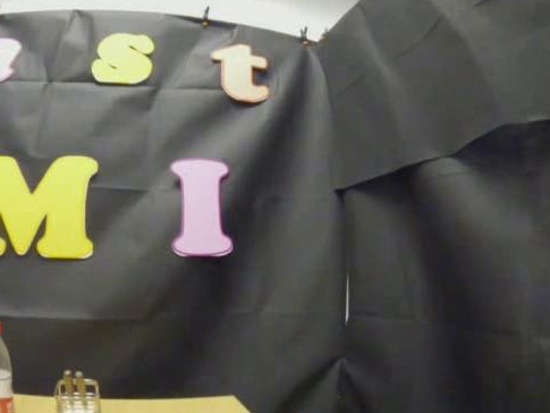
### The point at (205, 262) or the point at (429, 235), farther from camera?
the point at (205, 262)

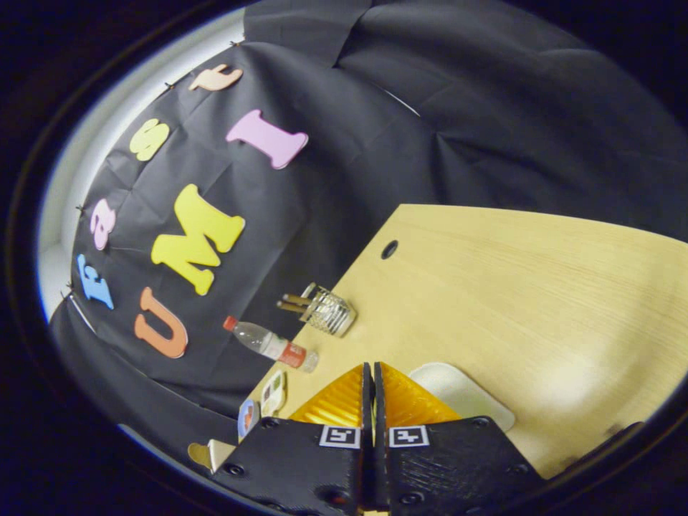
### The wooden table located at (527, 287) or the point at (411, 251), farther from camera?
the point at (411, 251)

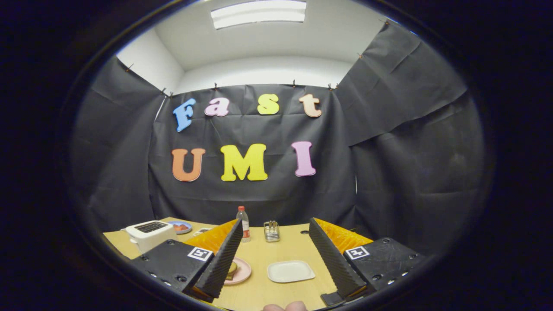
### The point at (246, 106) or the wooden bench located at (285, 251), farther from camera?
the point at (246, 106)

